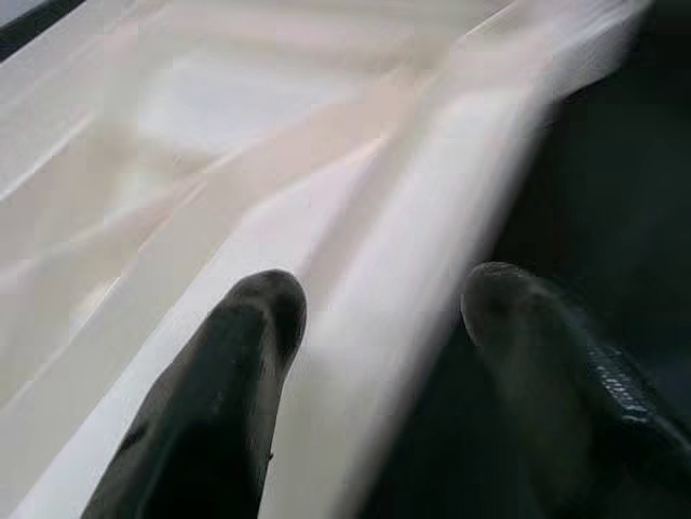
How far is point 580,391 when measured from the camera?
2.46 inches

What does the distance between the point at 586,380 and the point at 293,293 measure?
0.055 m

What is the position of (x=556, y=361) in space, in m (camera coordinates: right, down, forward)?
(0.032, 0.016, 0.068)

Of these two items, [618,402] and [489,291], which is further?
[489,291]

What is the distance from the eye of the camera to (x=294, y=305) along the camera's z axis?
0.091m

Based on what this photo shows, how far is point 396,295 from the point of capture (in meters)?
0.140

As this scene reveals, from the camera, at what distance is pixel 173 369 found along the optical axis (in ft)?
0.208

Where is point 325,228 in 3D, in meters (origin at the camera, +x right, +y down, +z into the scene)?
(-0.009, -0.011, 0.168)

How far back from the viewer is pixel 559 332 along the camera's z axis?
68 mm

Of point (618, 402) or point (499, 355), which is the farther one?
point (499, 355)

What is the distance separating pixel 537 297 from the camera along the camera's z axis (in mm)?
76

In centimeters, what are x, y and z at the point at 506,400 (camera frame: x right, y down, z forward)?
(3.1, 2.8, 8.5)

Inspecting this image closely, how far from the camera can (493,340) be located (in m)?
0.090

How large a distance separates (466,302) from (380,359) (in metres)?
0.035

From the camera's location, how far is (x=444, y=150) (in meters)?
0.172

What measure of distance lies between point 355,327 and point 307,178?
0.244 feet

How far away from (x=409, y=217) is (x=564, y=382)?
100 mm

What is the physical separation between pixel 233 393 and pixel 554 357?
0.049 m

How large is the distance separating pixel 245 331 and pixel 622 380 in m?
0.055

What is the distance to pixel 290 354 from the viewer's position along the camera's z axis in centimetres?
9.3
